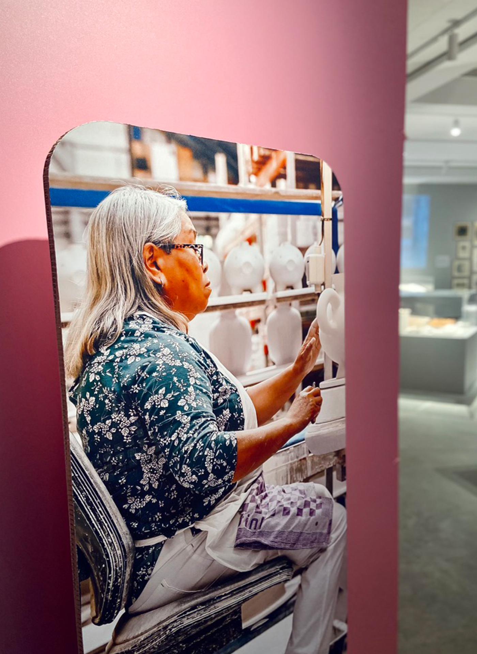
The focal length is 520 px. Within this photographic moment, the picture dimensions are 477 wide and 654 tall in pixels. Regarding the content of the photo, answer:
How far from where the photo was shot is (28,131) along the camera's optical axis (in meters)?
0.89

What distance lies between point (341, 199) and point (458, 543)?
10.6ft

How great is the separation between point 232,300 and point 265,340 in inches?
5.2

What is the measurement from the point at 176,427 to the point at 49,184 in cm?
46

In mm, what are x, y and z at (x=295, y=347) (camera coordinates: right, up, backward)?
(133, -47, -1223)

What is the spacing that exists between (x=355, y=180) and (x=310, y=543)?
3.29 ft

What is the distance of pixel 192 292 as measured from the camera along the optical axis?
1.00m

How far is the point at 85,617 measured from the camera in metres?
0.92

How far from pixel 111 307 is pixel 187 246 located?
0.19m

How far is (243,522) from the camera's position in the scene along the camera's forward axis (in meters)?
1.11

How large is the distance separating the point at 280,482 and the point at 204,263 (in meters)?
0.54

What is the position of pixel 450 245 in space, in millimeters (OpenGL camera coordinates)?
(4263, 1640, -10523)

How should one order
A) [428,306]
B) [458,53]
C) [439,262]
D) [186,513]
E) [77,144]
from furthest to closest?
[439,262] > [428,306] > [458,53] > [186,513] > [77,144]

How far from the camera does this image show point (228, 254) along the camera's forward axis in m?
1.06

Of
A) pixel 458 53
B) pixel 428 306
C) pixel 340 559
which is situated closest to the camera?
pixel 340 559

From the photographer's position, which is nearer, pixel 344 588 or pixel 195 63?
pixel 195 63

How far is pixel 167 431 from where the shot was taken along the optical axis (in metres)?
0.93

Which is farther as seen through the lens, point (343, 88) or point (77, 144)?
point (343, 88)

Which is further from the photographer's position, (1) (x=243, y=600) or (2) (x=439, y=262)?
(2) (x=439, y=262)

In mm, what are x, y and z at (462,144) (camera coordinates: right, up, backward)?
(3214, 2622, -7512)

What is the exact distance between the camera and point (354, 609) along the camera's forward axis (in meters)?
1.71

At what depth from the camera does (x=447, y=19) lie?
3.57 metres

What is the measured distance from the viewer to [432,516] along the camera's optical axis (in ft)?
13.2
